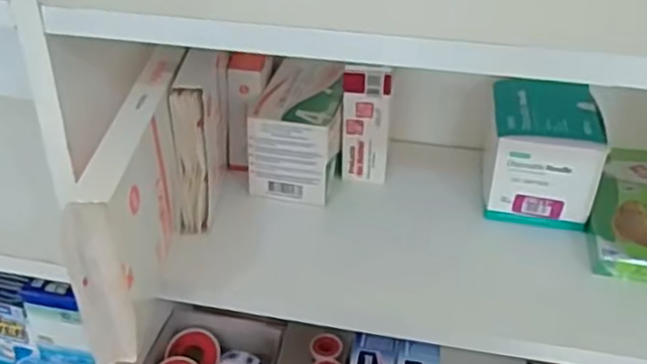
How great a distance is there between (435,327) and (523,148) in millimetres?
196

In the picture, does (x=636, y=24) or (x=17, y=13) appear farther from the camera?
(x=636, y=24)

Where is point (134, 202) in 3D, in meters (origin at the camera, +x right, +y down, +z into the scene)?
(-0.121, 0.013, 0.438)

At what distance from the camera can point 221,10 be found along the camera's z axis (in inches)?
25.19

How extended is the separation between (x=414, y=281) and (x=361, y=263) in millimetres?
53

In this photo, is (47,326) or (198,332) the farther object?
(198,332)

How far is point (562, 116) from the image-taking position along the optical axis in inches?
22.76

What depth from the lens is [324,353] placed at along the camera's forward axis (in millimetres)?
732

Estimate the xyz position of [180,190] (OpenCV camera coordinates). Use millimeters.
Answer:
(-115, 7, 550)

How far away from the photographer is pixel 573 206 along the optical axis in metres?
0.582

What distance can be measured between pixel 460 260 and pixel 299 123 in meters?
0.205

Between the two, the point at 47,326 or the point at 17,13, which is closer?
the point at 17,13

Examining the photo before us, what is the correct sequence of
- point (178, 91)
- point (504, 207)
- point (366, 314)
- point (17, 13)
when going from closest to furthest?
point (17, 13) → point (178, 91) → point (504, 207) → point (366, 314)

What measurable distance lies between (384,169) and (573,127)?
0.167 meters

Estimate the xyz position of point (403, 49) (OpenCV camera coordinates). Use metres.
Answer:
(0.061, -0.102, 0.531)

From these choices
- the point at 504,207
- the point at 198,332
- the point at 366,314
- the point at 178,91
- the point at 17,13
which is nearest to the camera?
the point at 17,13

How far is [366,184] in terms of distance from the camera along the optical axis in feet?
2.125

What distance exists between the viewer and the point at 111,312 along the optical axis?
44.4cm

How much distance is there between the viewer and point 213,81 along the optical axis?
0.555 meters

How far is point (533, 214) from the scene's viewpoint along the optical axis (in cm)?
59.4

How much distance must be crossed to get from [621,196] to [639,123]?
0.386 feet

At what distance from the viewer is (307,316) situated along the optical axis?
648 millimetres

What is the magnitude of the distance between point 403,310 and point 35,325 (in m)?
0.336
